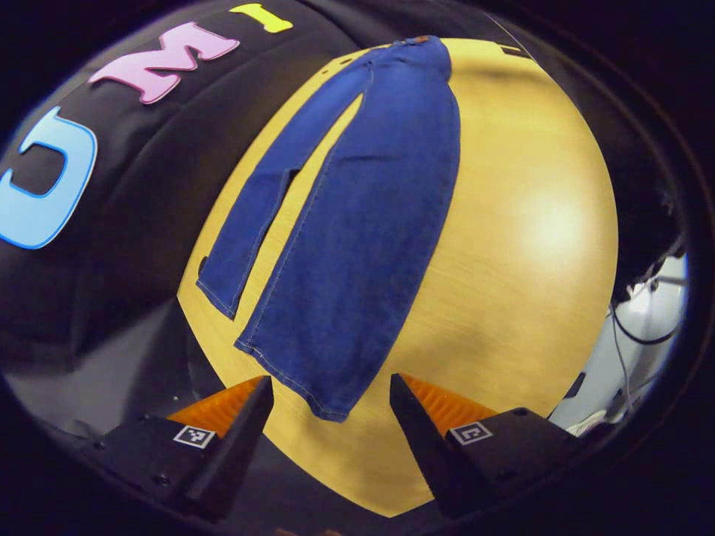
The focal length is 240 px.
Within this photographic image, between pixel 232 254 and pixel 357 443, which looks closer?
pixel 357 443

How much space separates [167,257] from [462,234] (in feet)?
2.125

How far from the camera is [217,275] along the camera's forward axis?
408 millimetres

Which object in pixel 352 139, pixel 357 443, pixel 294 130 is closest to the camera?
pixel 357 443

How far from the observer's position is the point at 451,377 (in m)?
0.164

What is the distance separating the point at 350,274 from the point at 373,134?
0.232 m

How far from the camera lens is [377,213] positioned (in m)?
0.250

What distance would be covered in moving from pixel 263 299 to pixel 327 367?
149mm

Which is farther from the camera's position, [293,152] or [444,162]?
[293,152]

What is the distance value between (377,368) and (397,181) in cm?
22.0

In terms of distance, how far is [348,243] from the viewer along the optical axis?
0.258 metres

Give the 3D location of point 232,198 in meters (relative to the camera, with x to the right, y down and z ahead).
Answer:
(-0.306, -0.200, 0.509)

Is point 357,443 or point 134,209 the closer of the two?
point 357,443

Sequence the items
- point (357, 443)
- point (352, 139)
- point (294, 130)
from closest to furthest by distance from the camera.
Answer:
point (357, 443) < point (352, 139) < point (294, 130)

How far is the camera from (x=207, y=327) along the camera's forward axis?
394mm

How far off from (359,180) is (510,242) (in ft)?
0.632

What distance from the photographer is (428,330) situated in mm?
187

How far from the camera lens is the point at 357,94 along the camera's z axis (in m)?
0.373

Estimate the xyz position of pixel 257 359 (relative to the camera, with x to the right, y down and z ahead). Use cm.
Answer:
(-13.4, 14.2, 28.2)

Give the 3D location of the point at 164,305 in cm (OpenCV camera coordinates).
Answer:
(-53.1, 11.8, 49.3)

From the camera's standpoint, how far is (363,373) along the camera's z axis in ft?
0.665

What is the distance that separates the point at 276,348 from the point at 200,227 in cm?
49.7

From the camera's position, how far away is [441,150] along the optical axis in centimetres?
23.0
